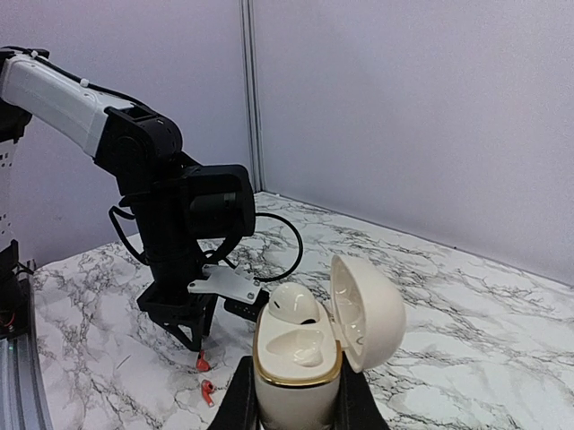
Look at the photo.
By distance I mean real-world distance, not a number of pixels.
[request] What is the Euclidean distance between the spot at pixel (456, 21) and the spot at pixel (509, 137)?
[reply] 244 millimeters
[request] Nearer to camera: the spot at pixel (456, 21), or the spot at pixel (213, 180)?
[reply] the spot at pixel (213, 180)
[request] Let me know the depth of the spot at pixel (57, 234).
[reply] 636 millimeters
[request] How far back from the spot at pixel (485, 223) is the spot at pixel (242, 24) along the optical axis?
[reply] 341 millimeters
[request] What's the camera's distance to the spot at pixel (509, 137)?
[reply] 447 millimeters
[request] distance from camera to the spot at pixel (40, 196)?
[reply] 591 millimeters
